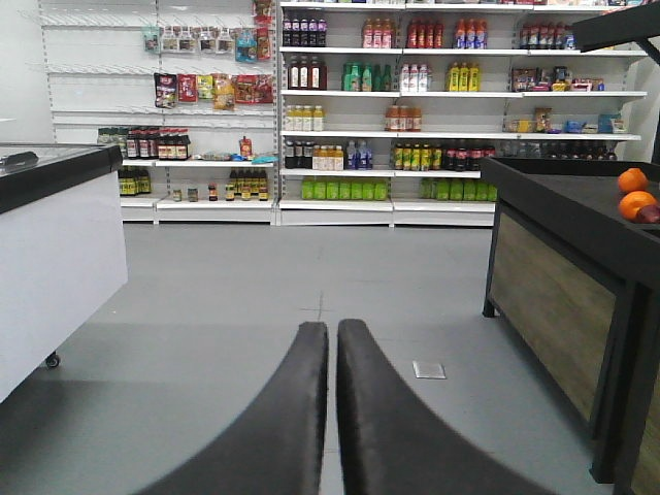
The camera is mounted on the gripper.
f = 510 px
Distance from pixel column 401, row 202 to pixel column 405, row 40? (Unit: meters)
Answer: 1.236
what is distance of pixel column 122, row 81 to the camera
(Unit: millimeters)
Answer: 4046
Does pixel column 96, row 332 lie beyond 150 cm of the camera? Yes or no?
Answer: Yes
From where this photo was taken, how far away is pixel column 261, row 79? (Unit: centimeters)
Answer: 400.8
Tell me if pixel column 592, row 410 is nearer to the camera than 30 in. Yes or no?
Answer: No
